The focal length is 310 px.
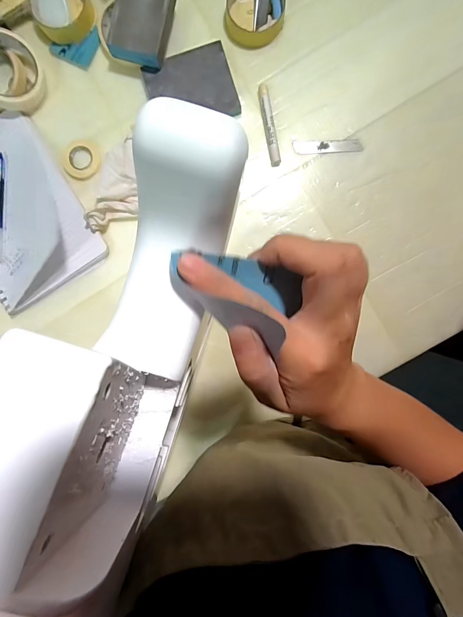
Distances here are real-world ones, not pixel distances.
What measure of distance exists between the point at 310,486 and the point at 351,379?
0.234ft

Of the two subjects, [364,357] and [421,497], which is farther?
[364,357]

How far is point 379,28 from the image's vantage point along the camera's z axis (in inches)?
17.95

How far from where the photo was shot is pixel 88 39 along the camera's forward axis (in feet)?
1.44

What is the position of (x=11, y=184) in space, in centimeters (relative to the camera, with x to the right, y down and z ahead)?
(-31.6, -17.8, 44.8)

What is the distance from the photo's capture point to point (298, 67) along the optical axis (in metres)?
0.45

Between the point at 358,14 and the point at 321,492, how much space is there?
0.61 m

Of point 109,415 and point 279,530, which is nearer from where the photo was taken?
point 109,415

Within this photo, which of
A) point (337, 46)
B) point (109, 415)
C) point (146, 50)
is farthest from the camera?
point (337, 46)

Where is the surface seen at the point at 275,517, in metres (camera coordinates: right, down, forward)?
(0.026, 0.123, 0.183)

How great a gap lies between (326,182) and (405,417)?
0.34 meters

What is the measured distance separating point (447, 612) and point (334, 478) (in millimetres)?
73

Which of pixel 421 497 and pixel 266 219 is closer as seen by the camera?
pixel 421 497

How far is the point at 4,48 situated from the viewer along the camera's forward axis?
0.42 meters

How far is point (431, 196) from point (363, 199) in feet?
0.32

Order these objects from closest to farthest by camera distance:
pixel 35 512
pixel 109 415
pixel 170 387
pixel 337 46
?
pixel 35 512, pixel 109 415, pixel 170 387, pixel 337 46

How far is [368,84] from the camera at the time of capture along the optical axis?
45.5 cm

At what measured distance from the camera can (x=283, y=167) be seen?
0.46 m

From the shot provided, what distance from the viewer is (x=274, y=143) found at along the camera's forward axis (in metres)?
0.44

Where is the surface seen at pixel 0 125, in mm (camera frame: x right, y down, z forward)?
(-326, -258, 440)

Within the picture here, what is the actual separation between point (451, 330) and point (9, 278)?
0.65 m

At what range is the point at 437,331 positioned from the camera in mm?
457

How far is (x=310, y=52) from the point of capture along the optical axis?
445 mm
